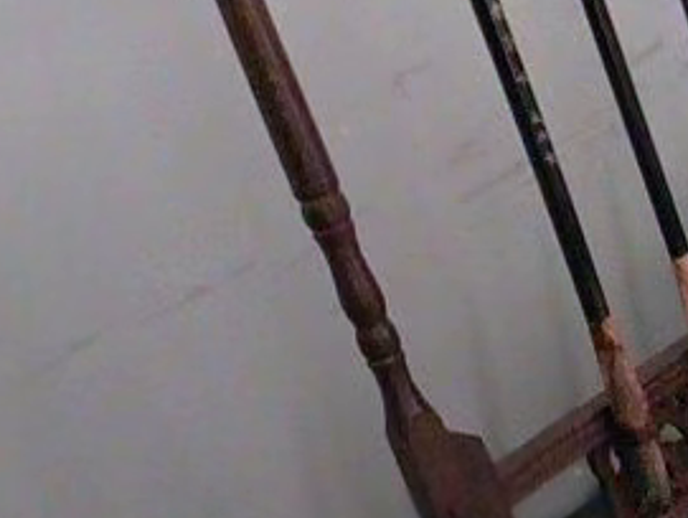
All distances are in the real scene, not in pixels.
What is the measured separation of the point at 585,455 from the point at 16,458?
0.680 ft

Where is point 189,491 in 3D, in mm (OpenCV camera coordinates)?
(-62, 93, 396)

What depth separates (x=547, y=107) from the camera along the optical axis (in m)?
0.432

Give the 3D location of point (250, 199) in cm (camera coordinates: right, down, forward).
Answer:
(-3.7, -2.3, 38.7)

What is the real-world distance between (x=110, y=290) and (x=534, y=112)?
0.169 meters

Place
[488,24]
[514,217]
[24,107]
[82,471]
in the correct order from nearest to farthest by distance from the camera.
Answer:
[488,24] < [24,107] < [82,471] < [514,217]

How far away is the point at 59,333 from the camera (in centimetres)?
36.7

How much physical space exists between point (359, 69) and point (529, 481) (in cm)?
18.1

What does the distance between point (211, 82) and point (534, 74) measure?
140mm

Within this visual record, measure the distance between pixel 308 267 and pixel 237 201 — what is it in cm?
4.1

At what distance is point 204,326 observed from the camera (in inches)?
15.27

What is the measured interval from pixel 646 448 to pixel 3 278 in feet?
0.739

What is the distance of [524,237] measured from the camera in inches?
17.30

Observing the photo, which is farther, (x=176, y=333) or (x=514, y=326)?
(x=514, y=326)

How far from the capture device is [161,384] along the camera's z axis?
1.264ft

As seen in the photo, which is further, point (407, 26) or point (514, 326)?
point (514, 326)

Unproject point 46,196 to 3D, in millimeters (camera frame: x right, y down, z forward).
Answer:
(-107, -22, 357)

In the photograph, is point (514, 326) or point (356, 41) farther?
point (514, 326)

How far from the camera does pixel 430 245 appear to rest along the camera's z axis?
1.383ft

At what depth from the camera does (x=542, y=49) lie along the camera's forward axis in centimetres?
42.6

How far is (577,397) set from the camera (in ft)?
1.524

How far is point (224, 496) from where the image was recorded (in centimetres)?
40.2

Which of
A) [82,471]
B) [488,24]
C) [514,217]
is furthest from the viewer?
[514,217]
